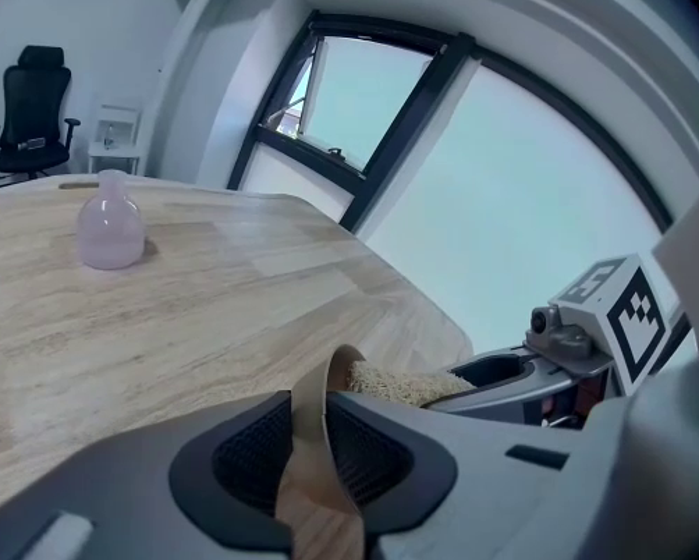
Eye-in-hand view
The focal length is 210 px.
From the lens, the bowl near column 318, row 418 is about 0.09m away.
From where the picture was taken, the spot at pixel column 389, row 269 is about 0.67m away.
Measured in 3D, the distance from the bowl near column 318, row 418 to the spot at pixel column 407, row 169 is 1.08m.
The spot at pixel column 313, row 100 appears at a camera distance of 1.23m.
